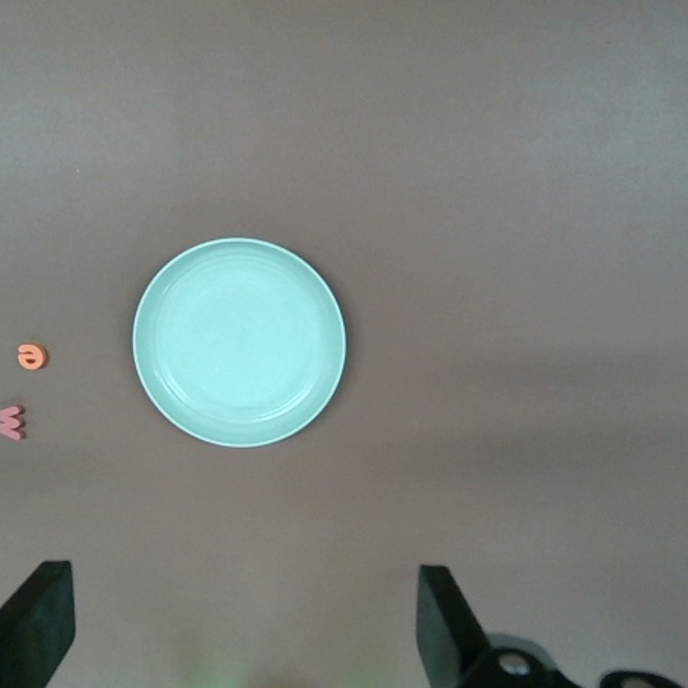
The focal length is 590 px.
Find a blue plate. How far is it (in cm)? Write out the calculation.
Position in the image: (241, 336)
Endpoints: (133, 343), (345, 343)
Size in the image = 345 - 133 = 212 px
Physical size: about 19.7 cm
Depth = focal length * physical size / size in the image = 590 * 19.7 / 212 = 54.8 cm
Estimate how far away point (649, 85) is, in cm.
50.1
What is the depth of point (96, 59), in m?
0.51
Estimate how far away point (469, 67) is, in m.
0.50
